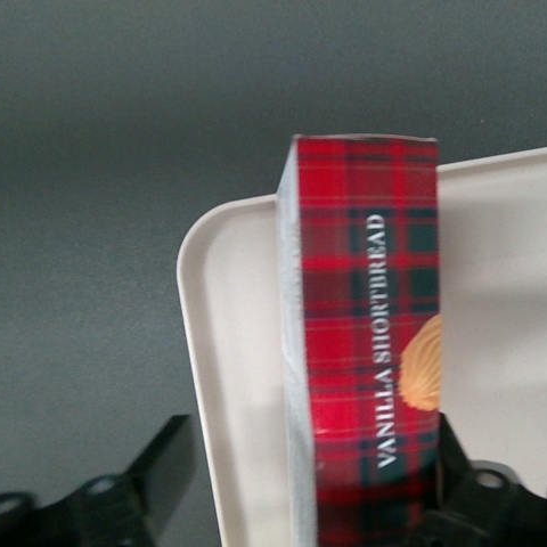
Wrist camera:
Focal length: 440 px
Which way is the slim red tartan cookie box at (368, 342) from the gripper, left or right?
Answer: right
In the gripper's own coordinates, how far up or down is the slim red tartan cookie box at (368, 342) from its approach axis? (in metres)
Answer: up 0.042 metres
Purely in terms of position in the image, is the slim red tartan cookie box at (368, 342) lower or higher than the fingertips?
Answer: higher
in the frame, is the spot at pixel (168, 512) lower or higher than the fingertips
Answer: lower
